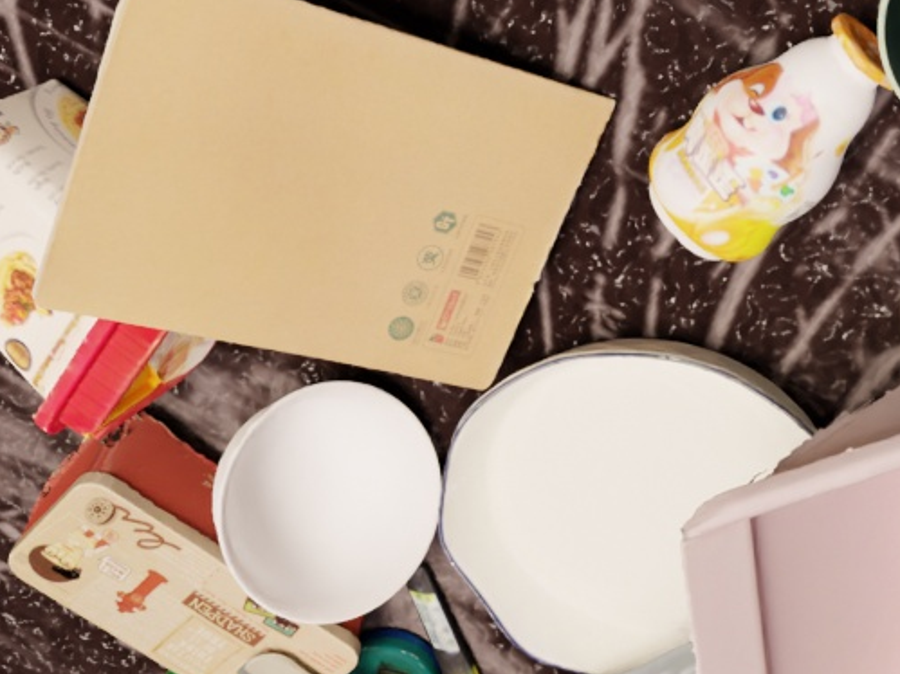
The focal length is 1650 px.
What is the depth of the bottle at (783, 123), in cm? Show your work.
Opposite edges: (661, 224), (875, 38)
Actual size ≈ 11.5 cm
Size in pixels = sqrt((875 - 661)^2 + (224 - 38)^2) = 284 px
Distance = focal length * actual size / size in pixels = 1650 * 11.5 / 284 = 66.8 cm
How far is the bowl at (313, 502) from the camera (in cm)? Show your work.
Opposite edges: (327, 381), (327, 624)
Actual size ≈ 11.9 cm
Size in pixels = 624 - 381 = 243 px
Distance = focal length * actual size / size in pixels = 1650 * 11.9 / 243 = 80.8 cm
